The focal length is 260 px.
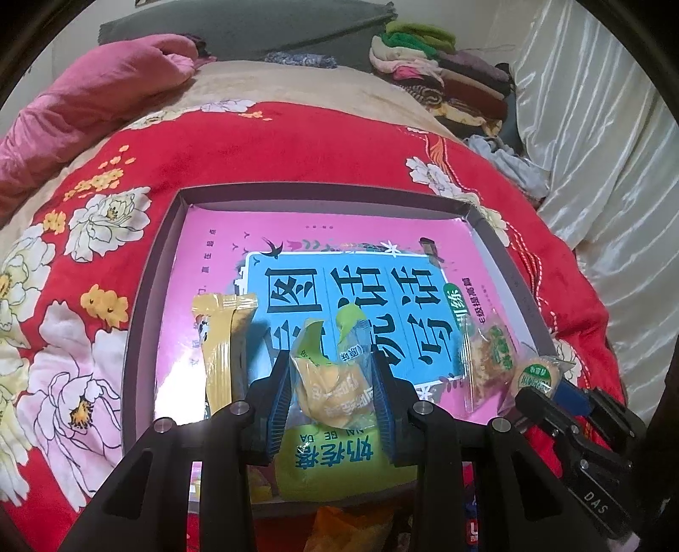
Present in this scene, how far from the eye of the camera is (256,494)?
9.4 centimetres

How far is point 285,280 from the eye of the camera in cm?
18.7

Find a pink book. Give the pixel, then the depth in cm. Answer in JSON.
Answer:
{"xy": [221, 255], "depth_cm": 18.7}

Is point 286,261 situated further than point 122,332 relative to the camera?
Yes

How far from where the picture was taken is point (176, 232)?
17.8cm

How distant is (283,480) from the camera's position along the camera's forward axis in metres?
0.090

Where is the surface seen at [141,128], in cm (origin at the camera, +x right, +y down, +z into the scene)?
(-33.4, -28.0, 29.4)

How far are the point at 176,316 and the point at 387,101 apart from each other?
0.854 m

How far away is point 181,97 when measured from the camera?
48.5 centimetres

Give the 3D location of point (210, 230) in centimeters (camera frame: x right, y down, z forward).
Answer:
(-10.3, -5.0, 19.6)

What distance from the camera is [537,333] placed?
0.592ft

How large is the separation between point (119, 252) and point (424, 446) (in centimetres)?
22.7

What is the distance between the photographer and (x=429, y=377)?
0.163 m

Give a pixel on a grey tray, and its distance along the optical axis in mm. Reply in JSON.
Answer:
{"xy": [144, 298], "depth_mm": 132}

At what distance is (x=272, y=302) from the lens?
175mm

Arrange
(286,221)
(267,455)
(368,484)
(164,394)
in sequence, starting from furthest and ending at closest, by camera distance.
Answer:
(286,221)
(164,394)
(368,484)
(267,455)

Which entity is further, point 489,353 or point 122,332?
point 489,353

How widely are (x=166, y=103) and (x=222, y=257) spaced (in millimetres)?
663

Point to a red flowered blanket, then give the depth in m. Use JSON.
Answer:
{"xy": [297, 148], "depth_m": 0.314}

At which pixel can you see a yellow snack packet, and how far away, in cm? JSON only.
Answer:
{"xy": [335, 390], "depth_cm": 10.7}

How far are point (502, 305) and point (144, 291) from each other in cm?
29.1

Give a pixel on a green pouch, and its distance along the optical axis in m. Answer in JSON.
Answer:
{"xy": [335, 462], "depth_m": 0.097}

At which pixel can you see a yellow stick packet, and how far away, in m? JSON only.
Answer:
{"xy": [221, 340], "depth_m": 0.118}
